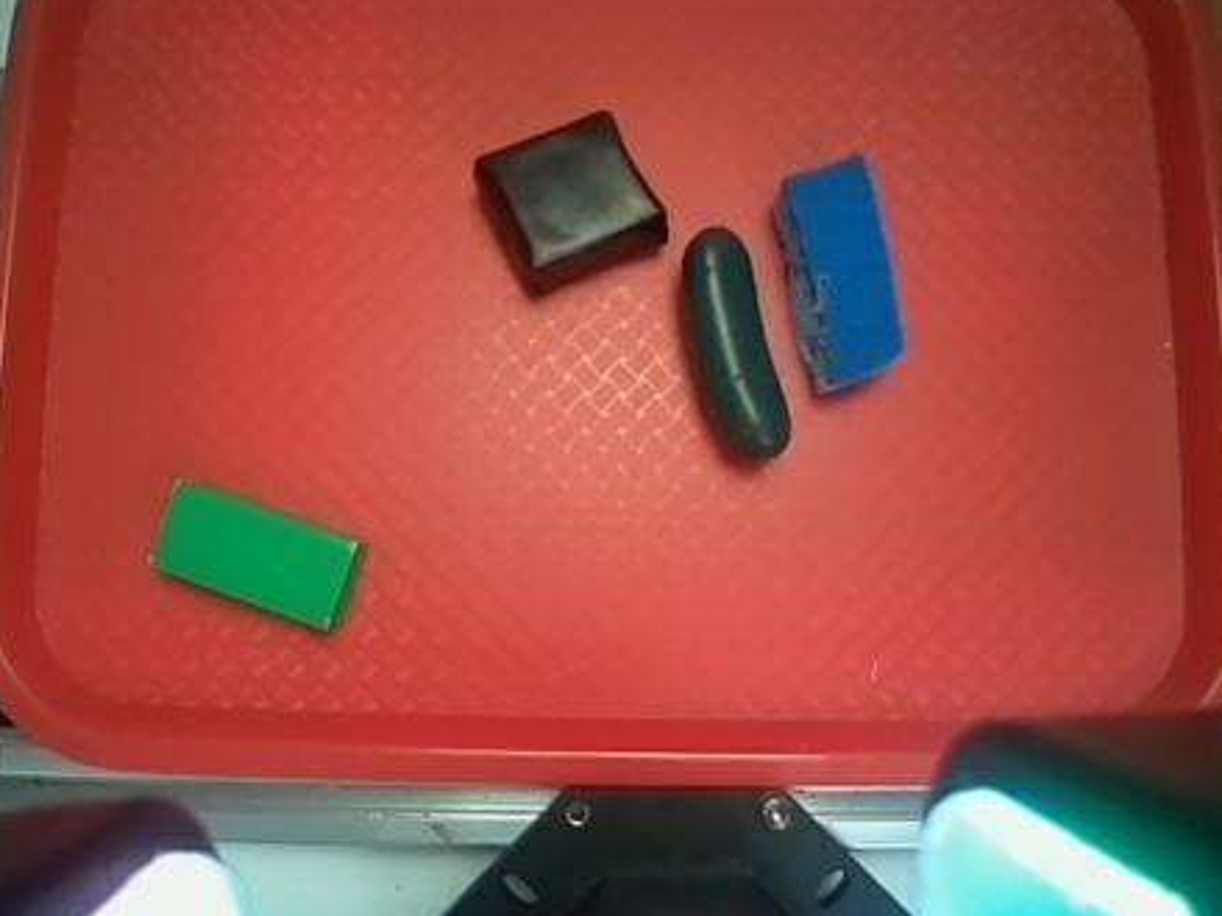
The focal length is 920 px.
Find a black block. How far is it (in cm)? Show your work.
Position in the image: (569, 201)
Edge pixels: (499, 230), (638, 172)
Apparent size = sqrt((638 - 499)**2 + (230 - 172)**2) = 151 px
True size ~ 4.6 cm
Depth = focal length * true size / apparent size = 920 * 4.6 / 151 = 28.0 cm
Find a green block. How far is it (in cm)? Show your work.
Position in the image: (254, 552)
Edge pixels: (163, 522), (349, 590)
Apparent size = sqrt((349 - 163)**2 + (590 - 522)**2) = 198 px
True size ~ 6.2 cm
Depth = focal length * true size / apparent size = 920 * 6.2 / 198 = 28.8 cm
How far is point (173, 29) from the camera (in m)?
0.303
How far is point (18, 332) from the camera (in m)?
0.285
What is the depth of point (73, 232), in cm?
29.6
